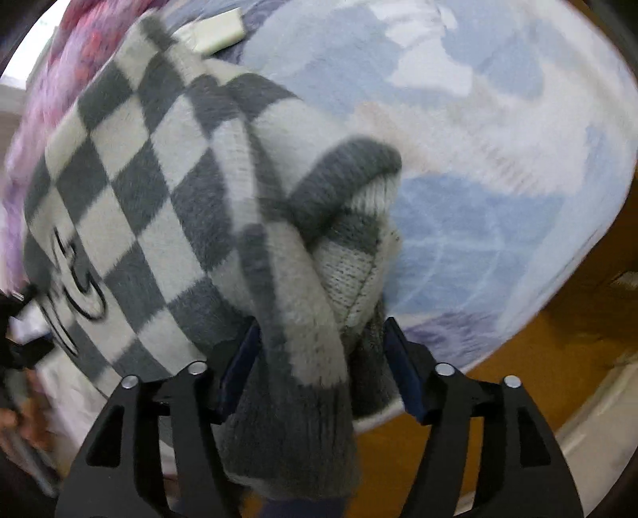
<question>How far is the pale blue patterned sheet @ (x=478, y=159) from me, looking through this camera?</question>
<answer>Approx. 11.1 centimetres.</answer>
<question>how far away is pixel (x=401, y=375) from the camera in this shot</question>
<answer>Approx. 8.2 centimetres.</answer>
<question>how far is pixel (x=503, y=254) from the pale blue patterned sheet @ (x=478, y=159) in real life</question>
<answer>Approx. 5.8 centimetres.</answer>
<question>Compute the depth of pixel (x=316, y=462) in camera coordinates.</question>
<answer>Approx. 7.1 centimetres.</answer>
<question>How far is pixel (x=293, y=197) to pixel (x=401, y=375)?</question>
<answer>Approx. 8.2 centimetres.</answer>
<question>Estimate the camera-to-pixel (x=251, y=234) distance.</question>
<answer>Approx. 9.1 centimetres.</answer>
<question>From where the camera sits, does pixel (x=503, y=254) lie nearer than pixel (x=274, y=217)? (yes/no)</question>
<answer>No.</answer>
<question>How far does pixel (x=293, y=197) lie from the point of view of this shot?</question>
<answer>Approx. 9.7 centimetres.</answer>
